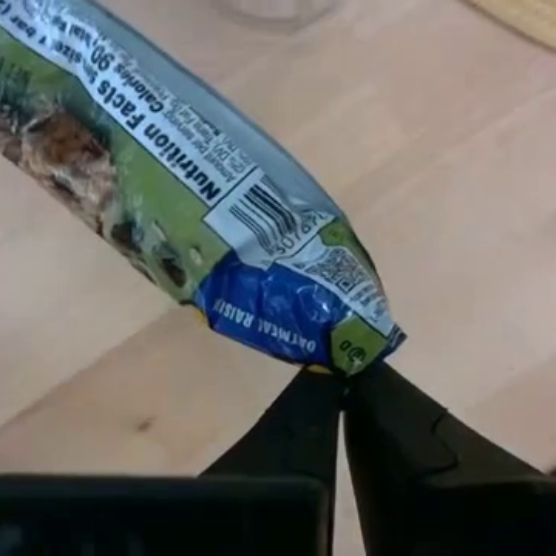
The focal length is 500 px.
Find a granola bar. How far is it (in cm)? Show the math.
Pixel: (144, 176)
Edges: (102, 236), (222, 97)
Span in the image = sqrt((222 - 102)^2 + (236 - 97)^2) = 184 px
Real span ≈ 3.4 cm
Distance from the camera = focal length * real span / span in the image = 500 * 3.4 / 184 = 9.2 cm
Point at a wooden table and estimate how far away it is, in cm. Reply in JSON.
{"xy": [515, 216], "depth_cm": 16.9}
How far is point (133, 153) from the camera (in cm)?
8.6
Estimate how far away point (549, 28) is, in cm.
15.3
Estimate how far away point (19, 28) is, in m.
0.09
